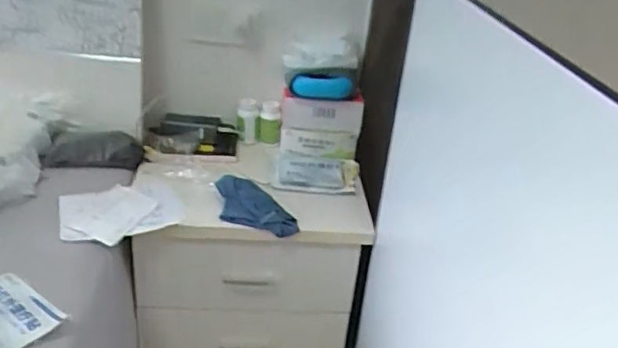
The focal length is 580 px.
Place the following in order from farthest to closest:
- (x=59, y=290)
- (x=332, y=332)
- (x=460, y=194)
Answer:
1. (x=332, y=332)
2. (x=460, y=194)
3. (x=59, y=290)

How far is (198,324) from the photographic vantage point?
1.20m

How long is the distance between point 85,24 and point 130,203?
347 mm

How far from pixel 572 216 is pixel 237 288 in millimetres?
686

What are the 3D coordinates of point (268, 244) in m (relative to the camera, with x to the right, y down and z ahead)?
(-0.077, 0.134, 1.098)

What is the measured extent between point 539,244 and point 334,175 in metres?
0.45

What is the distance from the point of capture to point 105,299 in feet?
3.33

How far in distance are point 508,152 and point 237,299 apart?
1.982ft

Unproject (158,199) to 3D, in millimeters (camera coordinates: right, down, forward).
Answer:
(-286, 49, 1105)

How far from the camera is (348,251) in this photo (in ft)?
3.72

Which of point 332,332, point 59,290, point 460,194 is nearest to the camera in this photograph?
point 59,290

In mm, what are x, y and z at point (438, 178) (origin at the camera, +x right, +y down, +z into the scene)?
(244, 8, 1089)

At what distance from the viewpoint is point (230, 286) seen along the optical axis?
1.15m

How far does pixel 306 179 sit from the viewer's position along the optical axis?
3.996 ft

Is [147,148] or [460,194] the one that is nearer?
[460,194]

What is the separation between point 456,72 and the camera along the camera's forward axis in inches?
37.44

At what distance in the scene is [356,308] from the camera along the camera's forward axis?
4.060ft

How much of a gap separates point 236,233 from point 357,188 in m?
0.32

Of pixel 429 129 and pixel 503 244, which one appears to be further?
pixel 503 244

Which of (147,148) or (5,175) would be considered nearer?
(5,175)

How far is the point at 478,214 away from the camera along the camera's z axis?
1144 mm

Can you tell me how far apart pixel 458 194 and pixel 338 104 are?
0.33 m

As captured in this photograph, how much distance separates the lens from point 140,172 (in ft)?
3.87
